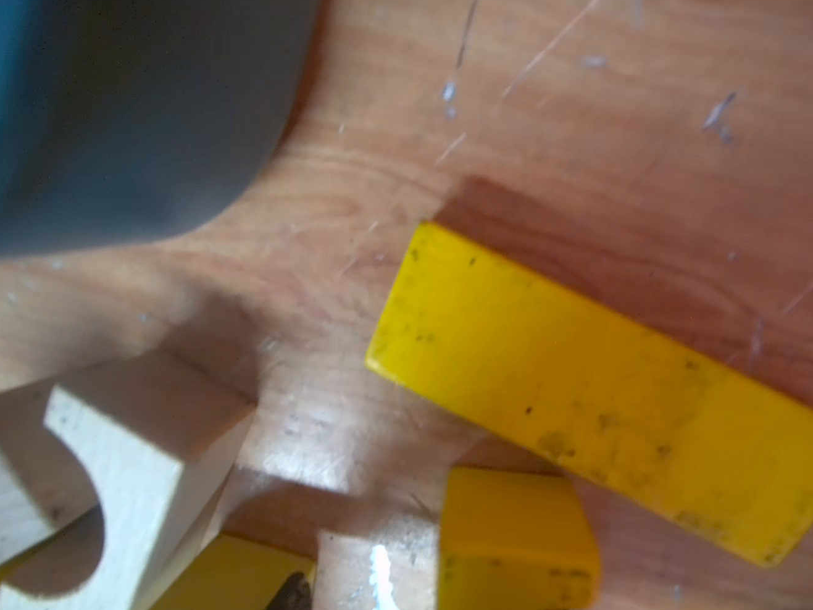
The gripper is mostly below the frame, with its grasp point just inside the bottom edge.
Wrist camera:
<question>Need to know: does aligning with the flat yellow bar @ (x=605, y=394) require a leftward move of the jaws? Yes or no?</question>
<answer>No.</answer>
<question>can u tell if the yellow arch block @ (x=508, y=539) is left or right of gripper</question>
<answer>I'd say right.</answer>
